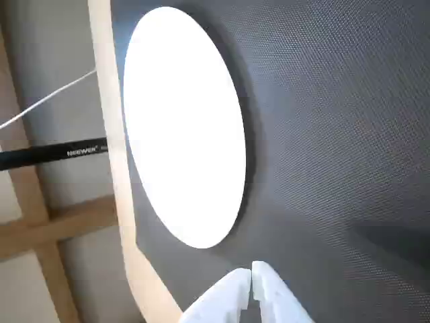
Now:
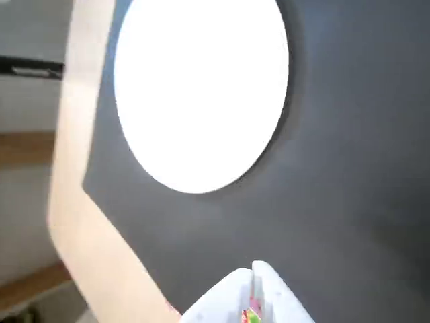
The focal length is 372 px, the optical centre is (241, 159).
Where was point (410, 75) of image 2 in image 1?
[353, 97]
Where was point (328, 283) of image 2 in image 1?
out of view
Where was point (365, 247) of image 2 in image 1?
[357, 312]
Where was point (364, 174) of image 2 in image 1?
[334, 232]
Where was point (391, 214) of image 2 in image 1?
[374, 275]
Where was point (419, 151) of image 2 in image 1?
[388, 194]
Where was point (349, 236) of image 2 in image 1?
[338, 301]
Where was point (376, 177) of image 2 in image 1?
[348, 235]
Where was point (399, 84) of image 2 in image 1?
[343, 114]
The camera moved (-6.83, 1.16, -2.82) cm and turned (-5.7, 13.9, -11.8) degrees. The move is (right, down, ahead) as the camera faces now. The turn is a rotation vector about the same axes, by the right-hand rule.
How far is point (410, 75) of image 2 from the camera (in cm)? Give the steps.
In image 1: (353, 97)
Lens distortion: too large to triangulate
Estimated depth ~ 15.8 cm
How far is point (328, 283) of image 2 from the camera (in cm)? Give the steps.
In image 1: out of view, so can't triangulate
Estimated depth ~ 21.4 cm
